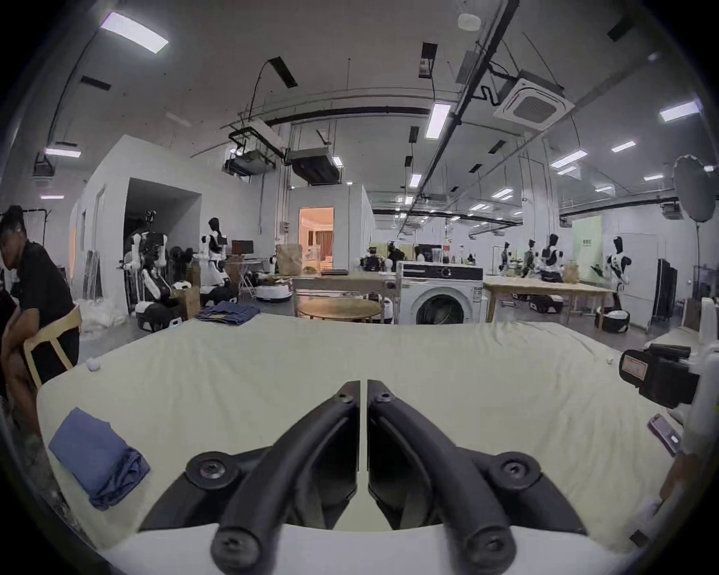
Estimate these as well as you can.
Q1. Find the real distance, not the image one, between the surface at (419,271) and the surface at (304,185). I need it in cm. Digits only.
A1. 635

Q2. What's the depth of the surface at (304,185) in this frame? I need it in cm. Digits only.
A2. 634

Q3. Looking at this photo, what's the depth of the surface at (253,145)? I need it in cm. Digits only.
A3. 450

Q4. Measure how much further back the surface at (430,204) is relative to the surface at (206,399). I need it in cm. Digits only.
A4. 754

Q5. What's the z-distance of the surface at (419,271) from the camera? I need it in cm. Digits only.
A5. 137

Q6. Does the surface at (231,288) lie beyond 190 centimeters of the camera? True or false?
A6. true

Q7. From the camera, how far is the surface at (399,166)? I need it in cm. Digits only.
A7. 769

